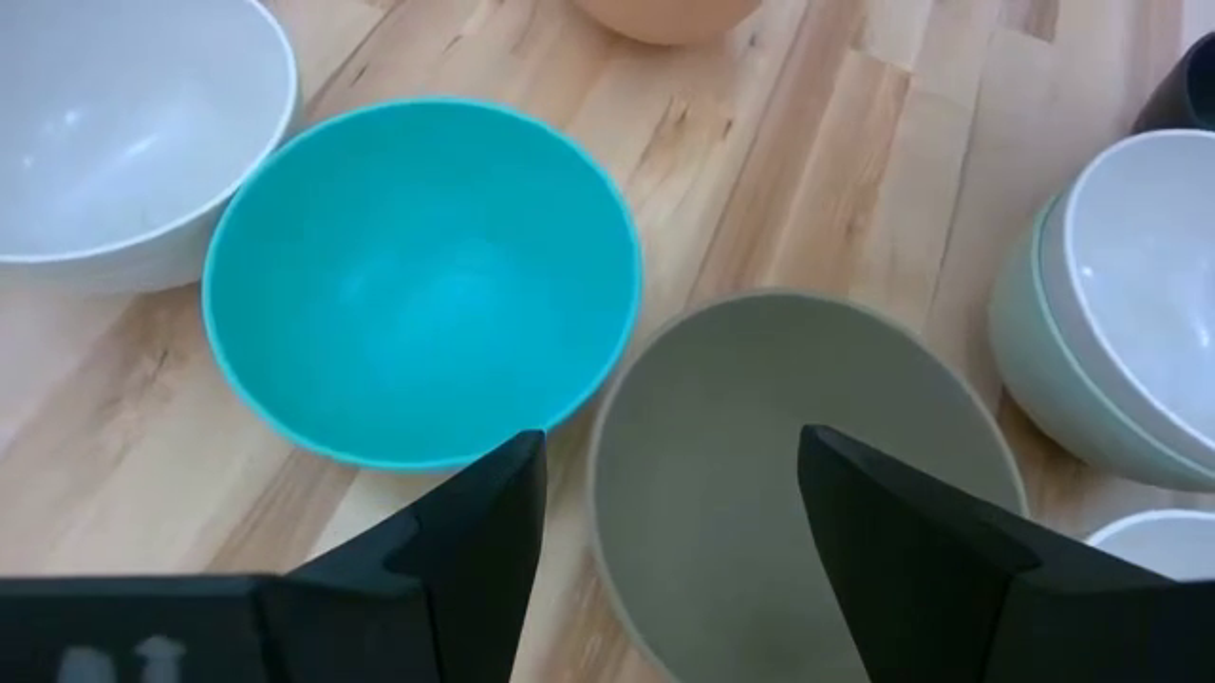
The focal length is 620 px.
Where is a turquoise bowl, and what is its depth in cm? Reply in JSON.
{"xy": [424, 272], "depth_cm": 28.0}
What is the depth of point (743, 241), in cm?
32.8
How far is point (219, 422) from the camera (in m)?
0.260
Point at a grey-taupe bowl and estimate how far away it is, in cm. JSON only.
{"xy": [773, 361], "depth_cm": 25.0}
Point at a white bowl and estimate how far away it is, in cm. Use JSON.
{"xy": [1128, 238], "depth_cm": 29.3}
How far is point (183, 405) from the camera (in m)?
0.261
